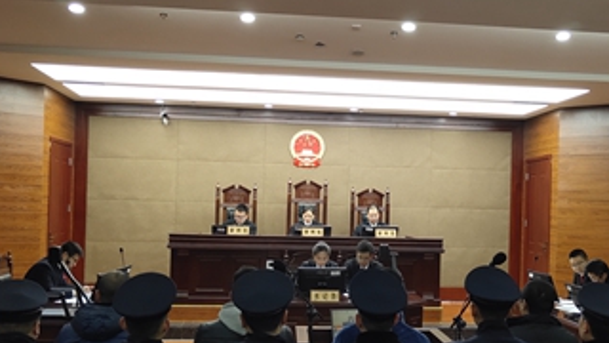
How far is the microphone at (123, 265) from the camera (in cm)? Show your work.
Edges: (123, 247), (122, 272)
Actual size across the view ≈ 24.6 cm
Size in pixels = √((123 − 122)² + (272 − 247)²) = 25 px
Focal length ≈ 800 px
Distance = focal length × actual size / size in pixels = 800 × 24.6 / 25 = 787.2 cm
